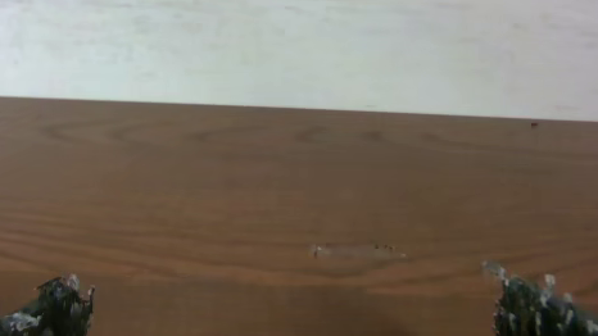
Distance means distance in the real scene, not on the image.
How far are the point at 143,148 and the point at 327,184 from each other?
0.749 ft

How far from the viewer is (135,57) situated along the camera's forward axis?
581mm

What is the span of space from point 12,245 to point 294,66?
15.66 inches

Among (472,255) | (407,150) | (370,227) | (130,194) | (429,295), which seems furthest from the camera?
(407,150)

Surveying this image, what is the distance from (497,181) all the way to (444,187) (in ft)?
0.22

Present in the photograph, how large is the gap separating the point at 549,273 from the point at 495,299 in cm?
6.3

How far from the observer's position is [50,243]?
34.7cm

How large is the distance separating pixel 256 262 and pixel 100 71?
417 mm

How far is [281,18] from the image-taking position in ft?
1.81

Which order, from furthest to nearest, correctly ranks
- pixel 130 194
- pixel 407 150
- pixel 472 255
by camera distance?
pixel 407 150 > pixel 130 194 > pixel 472 255

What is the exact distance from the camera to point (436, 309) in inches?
12.14

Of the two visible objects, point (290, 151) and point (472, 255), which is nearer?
point (472, 255)

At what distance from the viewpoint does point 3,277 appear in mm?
311

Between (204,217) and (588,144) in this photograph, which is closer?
(204,217)

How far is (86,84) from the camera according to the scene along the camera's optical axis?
0.60m

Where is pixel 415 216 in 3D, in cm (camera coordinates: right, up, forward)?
(11.1, -4.6, 40.4)

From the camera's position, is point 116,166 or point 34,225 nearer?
point 34,225

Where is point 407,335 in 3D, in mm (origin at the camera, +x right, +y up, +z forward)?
(74, -115, 288)

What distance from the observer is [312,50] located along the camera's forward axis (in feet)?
1.88

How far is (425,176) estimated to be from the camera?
46.9 cm

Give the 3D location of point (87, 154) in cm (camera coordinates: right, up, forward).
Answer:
(-24.9, 1.6, 47.8)

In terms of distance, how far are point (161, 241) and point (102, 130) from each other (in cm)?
25.0

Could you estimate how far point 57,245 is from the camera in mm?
345
